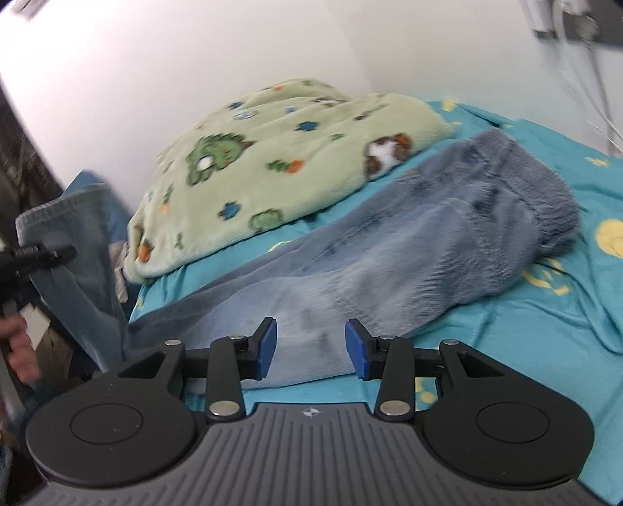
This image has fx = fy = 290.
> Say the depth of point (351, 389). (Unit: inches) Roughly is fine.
10
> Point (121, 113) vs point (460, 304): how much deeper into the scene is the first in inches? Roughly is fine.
28
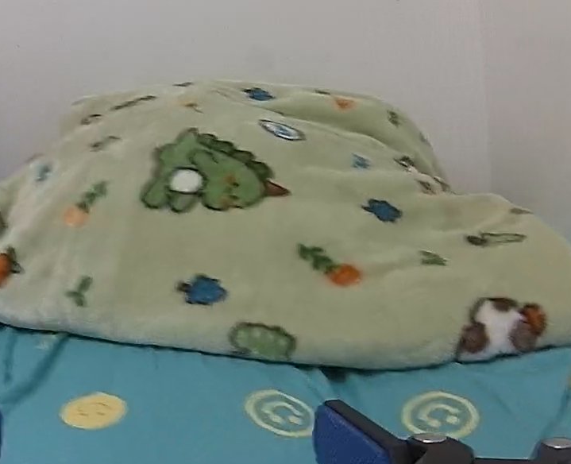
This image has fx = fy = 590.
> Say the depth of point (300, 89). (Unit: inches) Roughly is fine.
46
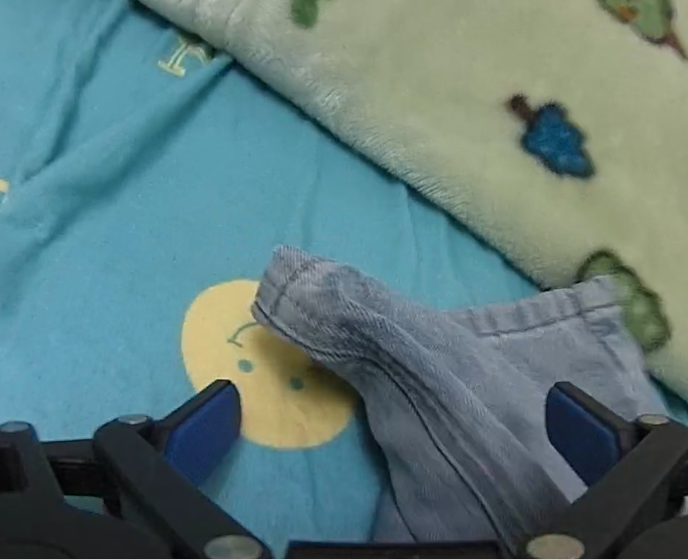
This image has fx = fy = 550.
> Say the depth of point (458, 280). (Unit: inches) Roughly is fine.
10
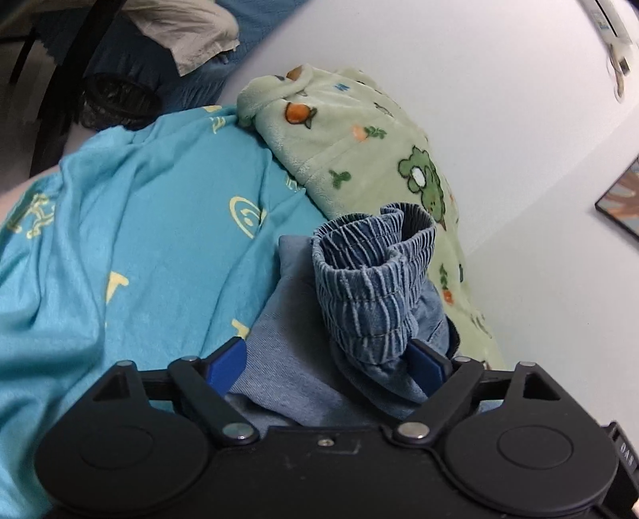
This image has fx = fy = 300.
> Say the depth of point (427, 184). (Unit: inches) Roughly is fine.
23
